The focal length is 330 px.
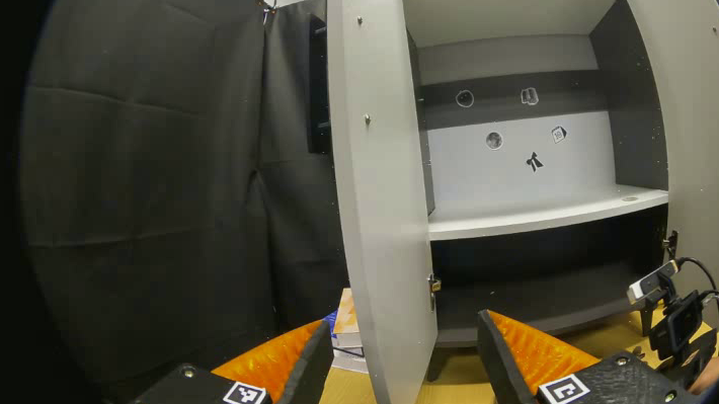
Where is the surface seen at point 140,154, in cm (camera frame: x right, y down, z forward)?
(-74.0, -14.8, 88.6)

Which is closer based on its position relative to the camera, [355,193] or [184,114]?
[355,193]

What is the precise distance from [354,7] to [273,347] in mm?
289

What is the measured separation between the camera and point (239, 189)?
1.27 metres

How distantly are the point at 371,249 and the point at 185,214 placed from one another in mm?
1029

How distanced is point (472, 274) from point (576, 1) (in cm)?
72.2

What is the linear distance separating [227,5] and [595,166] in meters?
1.60

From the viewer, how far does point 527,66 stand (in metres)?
0.61

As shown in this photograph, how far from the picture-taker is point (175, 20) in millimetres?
924

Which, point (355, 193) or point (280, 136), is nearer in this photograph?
point (355, 193)

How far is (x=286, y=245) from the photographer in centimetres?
135.6

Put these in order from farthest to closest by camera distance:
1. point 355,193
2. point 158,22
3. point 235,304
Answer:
1. point 235,304
2. point 158,22
3. point 355,193

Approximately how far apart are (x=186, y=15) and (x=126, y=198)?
33.33 inches

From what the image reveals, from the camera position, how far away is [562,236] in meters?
0.66

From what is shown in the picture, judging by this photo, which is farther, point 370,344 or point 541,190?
point 541,190

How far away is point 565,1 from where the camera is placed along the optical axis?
411mm

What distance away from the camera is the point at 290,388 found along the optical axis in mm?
103

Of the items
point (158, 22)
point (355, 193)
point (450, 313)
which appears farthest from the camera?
point (158, 22)

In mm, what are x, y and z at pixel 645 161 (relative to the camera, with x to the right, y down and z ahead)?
(595, -71, 471)

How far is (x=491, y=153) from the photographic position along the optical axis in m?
0.66

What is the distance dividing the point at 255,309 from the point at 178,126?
89.5 cm

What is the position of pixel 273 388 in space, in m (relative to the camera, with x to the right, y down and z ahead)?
(-0.035, 0.085, 0.104)

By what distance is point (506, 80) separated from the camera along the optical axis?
62.3 cm
